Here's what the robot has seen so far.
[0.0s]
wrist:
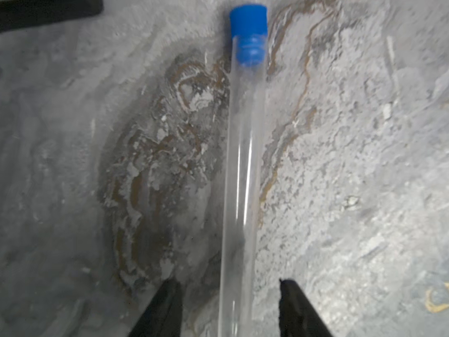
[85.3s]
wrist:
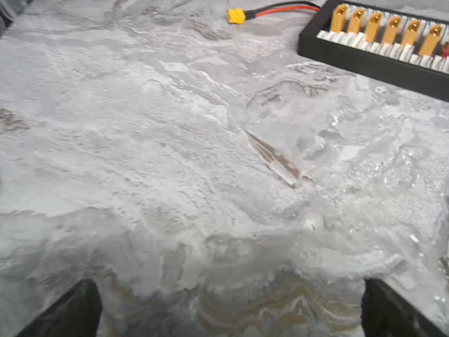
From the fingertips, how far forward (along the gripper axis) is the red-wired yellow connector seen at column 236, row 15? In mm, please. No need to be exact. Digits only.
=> 244
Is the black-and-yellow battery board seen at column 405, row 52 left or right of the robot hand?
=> right
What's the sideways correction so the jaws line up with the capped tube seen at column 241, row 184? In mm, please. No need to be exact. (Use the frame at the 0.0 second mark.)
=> right by 4
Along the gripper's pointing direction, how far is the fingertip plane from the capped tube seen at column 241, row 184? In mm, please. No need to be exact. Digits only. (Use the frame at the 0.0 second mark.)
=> 40
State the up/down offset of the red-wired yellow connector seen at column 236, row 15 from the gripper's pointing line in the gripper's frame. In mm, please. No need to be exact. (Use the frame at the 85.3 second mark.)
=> up by 65
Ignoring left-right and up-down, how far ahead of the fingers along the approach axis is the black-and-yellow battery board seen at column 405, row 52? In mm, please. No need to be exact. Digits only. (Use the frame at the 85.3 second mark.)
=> 153
